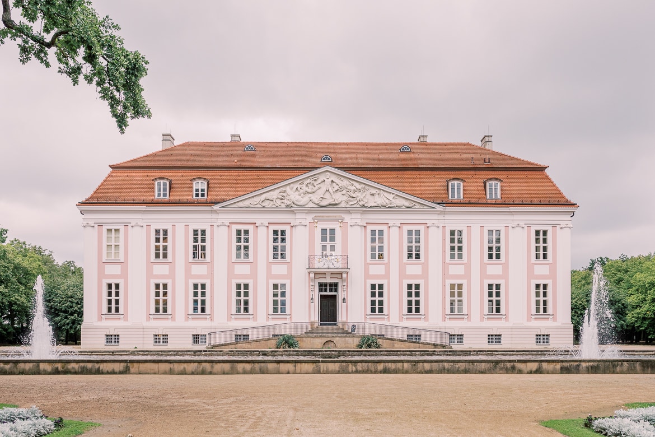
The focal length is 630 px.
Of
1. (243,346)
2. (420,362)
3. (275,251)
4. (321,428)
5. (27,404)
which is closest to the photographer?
(321,428)

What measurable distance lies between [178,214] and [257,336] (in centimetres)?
881

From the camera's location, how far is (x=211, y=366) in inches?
829

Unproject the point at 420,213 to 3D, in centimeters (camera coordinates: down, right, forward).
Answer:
(-29, 569, 3859)

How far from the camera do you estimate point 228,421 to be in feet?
43.8

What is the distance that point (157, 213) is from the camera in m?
38.4

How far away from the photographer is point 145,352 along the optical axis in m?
28.2

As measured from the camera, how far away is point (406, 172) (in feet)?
131

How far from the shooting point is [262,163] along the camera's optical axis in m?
40.3

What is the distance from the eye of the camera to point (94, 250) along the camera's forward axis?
126 ft

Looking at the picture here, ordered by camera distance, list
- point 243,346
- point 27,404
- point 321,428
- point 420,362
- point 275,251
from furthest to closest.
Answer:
point 275,251 > point 243,346 > point 420,362 > point 27,404 > point 321,428

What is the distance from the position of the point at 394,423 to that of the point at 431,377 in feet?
23.2

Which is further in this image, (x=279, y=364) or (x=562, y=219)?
(x=562, y=219)

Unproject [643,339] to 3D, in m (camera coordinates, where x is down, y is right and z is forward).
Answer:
(8.93, 23.38, 46.81)

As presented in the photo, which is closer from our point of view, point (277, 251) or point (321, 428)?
point (321, 428)

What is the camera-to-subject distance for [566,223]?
126 feet

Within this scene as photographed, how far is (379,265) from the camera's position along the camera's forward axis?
38.6 m

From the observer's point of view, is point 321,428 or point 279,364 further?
point 279,364

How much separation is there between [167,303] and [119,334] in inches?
127

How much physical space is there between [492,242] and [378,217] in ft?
23.7

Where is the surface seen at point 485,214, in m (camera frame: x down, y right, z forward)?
(-0.26, 9.63, 38.66)

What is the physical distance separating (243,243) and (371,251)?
7814 millimetres

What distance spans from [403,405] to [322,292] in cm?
2353
